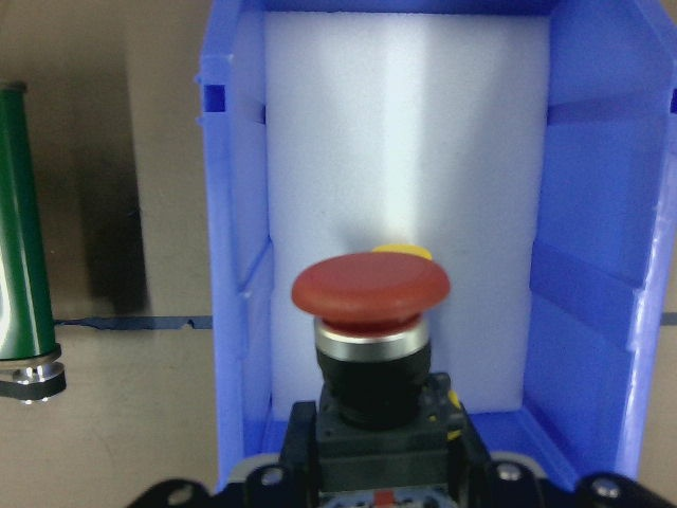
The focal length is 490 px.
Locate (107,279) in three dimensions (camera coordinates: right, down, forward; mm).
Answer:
(-156, 17, 329)

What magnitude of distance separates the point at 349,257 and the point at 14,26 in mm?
275

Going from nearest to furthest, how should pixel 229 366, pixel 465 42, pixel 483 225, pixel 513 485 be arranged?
pixel 513 485, pixel 229 366, pixel 465 42, pixel 483 225

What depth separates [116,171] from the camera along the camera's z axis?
0.313 meters

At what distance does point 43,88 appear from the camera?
0.301 meters

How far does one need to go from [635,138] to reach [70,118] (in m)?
0.317

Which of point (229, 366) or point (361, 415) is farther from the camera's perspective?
point (229, 366)

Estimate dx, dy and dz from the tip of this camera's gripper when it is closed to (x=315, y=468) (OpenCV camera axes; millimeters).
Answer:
(-18, 0, -27)

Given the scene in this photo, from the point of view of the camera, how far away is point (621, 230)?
9.48 inches

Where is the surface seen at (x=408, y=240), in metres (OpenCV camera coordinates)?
(0.043, -0.009, 0.314)

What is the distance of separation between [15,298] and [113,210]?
7.7 centimetres

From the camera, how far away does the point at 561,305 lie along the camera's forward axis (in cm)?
29.4

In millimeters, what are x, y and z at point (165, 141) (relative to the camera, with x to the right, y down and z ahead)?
(-110, -71, 310)

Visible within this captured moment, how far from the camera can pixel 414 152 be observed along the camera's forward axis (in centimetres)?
30.2

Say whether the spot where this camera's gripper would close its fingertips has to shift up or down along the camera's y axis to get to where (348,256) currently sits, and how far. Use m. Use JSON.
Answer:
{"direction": "up", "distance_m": 0.057}

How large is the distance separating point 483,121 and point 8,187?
27.5cm

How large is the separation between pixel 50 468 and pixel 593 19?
0.458 metres

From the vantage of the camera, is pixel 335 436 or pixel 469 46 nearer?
pixel 335 436

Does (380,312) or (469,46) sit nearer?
(380,312)

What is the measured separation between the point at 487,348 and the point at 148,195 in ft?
0.806

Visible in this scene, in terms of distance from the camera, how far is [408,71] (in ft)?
0.960

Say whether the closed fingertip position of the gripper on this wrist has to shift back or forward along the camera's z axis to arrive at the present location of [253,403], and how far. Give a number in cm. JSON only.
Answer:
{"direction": "forward", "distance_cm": 10.2}

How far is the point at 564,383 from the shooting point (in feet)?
0.966

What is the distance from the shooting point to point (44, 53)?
0.297 m

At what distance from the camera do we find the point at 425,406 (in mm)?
143

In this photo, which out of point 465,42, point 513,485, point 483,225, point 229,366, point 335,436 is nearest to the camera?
point 513,485

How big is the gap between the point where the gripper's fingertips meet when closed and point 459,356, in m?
0.187
